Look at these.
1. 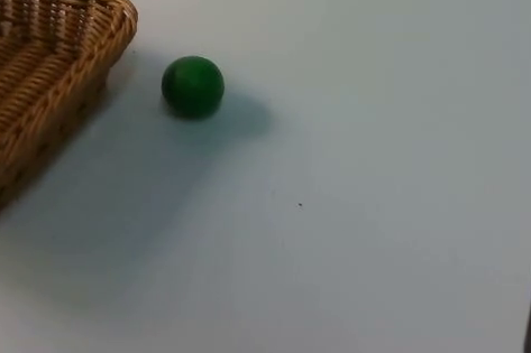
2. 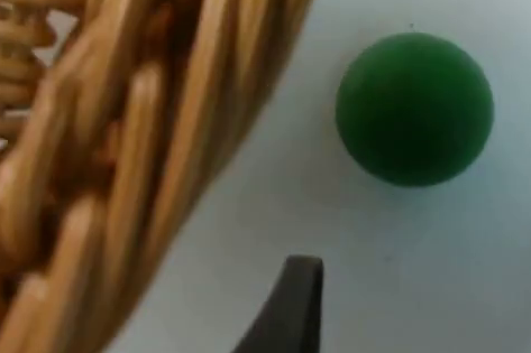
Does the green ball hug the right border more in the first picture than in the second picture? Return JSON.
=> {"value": "no"}
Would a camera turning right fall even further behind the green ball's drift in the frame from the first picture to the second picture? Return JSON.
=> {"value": "no"}
